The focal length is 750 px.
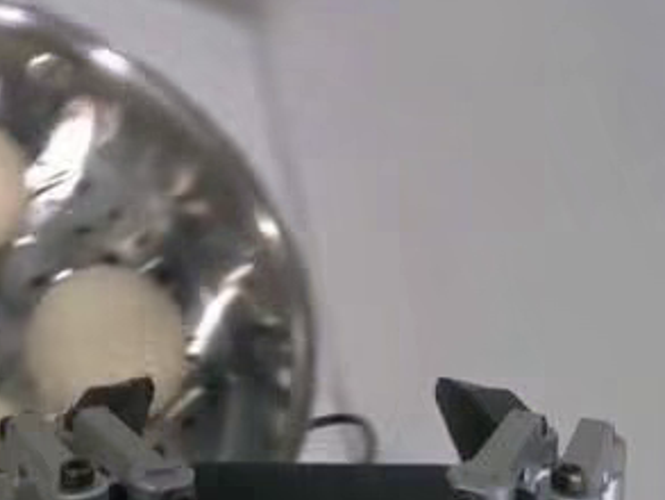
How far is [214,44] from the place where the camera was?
2.748 ft

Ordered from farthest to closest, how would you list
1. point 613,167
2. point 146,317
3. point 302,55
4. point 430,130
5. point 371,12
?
1. point 302,55
2. point 371,12
3. point 430,130
4. point 613,167
5. point 146,317

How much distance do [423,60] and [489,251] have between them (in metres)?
0.194

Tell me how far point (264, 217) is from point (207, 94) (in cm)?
44.2

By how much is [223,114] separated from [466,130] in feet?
0.961

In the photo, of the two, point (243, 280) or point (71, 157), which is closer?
point (243, 280)

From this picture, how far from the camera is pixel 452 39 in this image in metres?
0.612

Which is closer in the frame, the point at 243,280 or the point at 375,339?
the point at 243,280

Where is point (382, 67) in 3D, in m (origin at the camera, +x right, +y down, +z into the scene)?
(0.044, -0.168, 0.684)

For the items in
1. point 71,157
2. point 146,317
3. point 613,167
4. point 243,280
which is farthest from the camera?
point 613,167

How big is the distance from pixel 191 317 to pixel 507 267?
23.7cm

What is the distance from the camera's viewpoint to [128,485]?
14.7cm

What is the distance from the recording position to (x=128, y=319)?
32.3cm

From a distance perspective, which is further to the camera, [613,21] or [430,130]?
[430,130]

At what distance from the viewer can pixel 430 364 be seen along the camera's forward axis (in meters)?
0.561

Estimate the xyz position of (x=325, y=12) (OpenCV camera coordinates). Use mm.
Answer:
(-9, -254, 789)

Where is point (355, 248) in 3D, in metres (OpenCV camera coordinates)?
(0.018, -0.002, 0.664)

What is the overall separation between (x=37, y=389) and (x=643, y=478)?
0.318 m

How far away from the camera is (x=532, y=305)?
50.0cm

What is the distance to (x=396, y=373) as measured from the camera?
0.591m

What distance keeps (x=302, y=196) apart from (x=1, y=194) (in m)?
0.436

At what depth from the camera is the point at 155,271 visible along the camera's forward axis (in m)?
0.407

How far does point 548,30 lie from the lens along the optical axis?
1.748 ft
